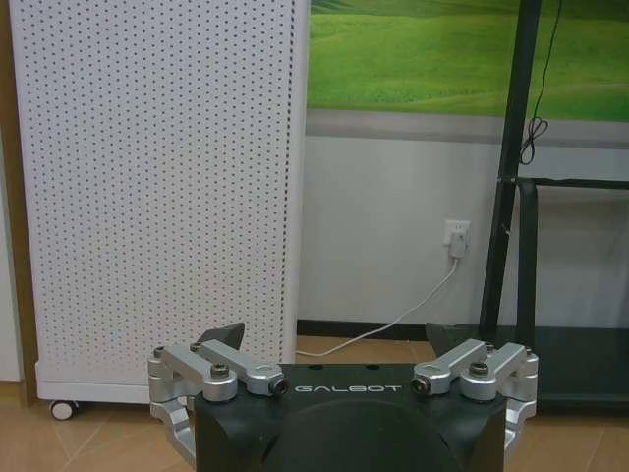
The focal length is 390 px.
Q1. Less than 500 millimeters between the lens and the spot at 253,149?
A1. no

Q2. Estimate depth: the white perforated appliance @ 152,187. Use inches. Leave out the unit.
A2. 30.1

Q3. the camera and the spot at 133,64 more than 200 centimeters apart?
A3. no

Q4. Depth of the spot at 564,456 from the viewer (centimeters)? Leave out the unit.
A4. 83.3

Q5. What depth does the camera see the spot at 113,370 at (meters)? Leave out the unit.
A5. 0.837

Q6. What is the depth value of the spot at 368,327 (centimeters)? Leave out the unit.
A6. 135.8

